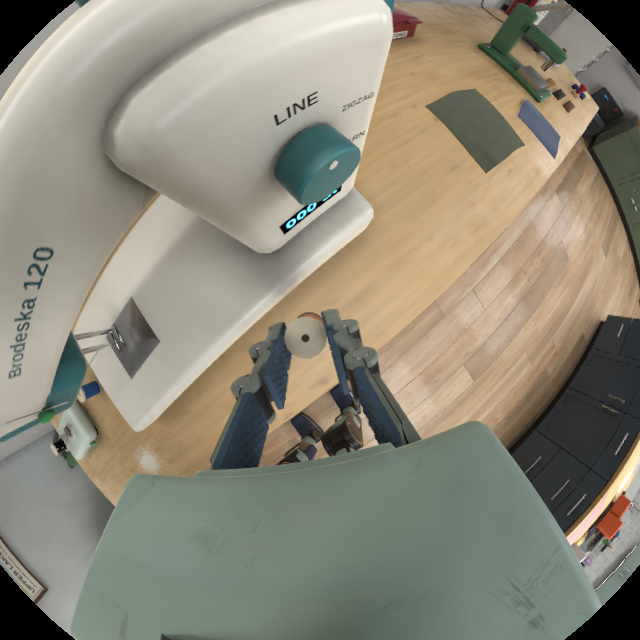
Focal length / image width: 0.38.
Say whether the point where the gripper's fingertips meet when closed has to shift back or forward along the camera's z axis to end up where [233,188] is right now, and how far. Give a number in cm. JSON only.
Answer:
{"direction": "back", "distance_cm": 8.4}

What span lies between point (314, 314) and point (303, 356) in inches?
2.09

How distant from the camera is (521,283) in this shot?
1.055m

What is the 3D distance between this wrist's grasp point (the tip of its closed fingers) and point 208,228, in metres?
0.162

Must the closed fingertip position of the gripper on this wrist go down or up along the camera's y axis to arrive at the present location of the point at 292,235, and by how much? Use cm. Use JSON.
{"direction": "up", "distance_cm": 8.9}

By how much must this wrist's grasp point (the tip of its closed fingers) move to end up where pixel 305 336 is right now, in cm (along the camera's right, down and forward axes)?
(-0.2, -0.3, 2.0)

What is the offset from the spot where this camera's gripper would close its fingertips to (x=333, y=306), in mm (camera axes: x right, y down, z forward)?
(25, -32, 123)

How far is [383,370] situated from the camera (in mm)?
1116

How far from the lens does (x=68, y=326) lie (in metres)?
0.081

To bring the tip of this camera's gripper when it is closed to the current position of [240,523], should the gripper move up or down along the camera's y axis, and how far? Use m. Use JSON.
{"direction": "down", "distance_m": 0.022}

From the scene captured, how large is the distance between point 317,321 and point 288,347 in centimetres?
2.8

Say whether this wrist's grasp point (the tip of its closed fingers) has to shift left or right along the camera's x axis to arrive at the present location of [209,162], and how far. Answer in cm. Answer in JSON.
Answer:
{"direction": "left", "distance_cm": 2.7}

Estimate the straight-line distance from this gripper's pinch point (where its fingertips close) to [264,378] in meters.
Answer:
0.057

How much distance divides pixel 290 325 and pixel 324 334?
0.080 feet

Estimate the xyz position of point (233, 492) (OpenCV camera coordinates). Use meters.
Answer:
(-0.018, 0.035, 0.039)

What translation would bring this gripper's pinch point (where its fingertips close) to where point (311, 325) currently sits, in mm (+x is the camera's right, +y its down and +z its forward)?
(3, -12, -2)

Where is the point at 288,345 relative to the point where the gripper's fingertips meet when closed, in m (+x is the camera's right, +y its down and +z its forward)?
(-0.013, 0.002, 0.000)

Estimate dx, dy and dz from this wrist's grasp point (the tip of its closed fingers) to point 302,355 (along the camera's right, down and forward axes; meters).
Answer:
(-0.003, 0.010, 0.000)

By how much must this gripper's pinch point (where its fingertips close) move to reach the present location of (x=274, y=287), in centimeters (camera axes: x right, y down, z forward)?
(-3.4, -4.6, 5.8)

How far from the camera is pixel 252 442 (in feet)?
0.300
